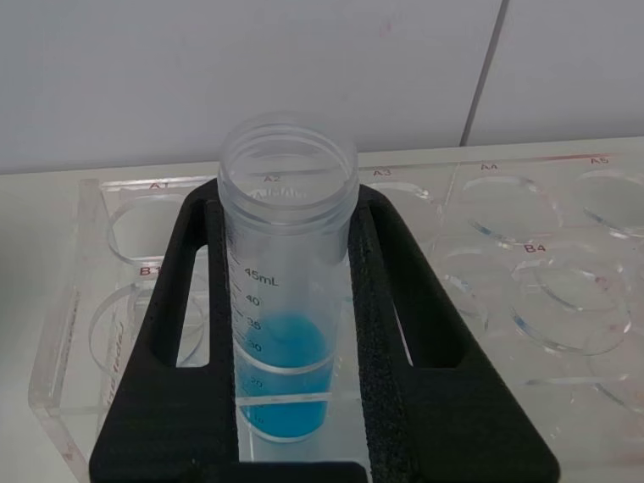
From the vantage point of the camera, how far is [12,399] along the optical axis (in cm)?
20.8

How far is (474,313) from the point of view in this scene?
0.239 metres

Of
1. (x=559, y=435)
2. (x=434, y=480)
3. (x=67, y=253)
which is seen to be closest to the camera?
(x=434, y=480)

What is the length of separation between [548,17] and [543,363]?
166mm

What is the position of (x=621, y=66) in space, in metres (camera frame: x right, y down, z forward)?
(0.155, -0.092, 0.308)

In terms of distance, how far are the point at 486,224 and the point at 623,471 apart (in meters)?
0.114

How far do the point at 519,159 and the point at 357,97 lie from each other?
0.101 meters

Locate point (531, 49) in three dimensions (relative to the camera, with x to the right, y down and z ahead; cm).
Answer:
(10.4, -9.7, 28.9)

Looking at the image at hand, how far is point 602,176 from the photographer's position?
31.9 centimetres

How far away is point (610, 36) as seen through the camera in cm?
29.2

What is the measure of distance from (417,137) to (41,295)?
21.7 centimetres

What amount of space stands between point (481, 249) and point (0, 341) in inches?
8.75

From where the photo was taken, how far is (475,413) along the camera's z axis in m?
0.074

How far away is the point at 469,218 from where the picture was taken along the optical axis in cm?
28.2

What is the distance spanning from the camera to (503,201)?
0.294 metres

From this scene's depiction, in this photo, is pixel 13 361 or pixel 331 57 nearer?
pixel 13 361

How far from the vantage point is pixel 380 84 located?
0.288 m

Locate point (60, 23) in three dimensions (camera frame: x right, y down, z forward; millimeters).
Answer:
(-119, -100, 231)

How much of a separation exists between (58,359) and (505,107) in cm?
26.2

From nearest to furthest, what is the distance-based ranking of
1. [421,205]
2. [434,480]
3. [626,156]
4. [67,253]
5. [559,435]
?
[434,480], [559,435], [67,253], [421,205], [626,156]

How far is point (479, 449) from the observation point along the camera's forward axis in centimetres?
7.0

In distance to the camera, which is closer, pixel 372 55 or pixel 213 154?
pixel 372 55

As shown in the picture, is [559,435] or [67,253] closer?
[559,435]
